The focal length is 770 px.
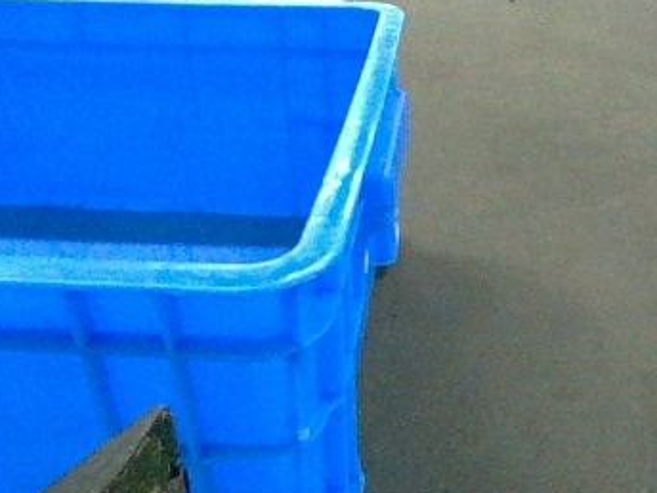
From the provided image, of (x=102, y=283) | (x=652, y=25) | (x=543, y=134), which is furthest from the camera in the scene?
(x=652, y=25)

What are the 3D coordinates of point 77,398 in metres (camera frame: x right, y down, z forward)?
(-0.083, 0.051, 0.269)

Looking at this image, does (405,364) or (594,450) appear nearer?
(594,450)

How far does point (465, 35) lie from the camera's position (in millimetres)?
1078

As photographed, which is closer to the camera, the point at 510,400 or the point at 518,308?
the point at 510,400

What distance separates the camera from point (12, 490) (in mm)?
299

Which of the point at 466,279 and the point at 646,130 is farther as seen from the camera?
the point at 646,130

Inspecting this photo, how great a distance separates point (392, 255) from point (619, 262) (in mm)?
169

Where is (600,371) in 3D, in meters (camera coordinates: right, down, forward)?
(0.159, 0.074, 0.432)

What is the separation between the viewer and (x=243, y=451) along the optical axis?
27.5cm

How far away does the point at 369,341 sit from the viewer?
1.539ft

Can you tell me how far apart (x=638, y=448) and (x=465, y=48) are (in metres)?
0.743

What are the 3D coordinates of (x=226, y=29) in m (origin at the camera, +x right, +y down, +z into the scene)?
(-0.065, -0.141, 0.513)

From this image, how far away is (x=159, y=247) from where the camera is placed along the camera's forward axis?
563mm

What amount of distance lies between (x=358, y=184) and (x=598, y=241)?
0.344 meters

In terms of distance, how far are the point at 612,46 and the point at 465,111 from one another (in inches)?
13.30

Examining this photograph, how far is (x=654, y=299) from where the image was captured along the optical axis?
1.630ft

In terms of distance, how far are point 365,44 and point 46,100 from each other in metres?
0.228

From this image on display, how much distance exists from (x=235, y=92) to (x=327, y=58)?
0.069 meters

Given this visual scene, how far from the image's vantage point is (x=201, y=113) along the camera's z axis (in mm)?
548

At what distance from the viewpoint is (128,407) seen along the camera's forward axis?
268mm

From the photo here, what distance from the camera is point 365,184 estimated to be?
1.124 ft

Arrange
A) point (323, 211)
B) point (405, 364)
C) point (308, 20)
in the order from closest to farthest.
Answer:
point (323, 211), point (405, 364), point (308, 20)
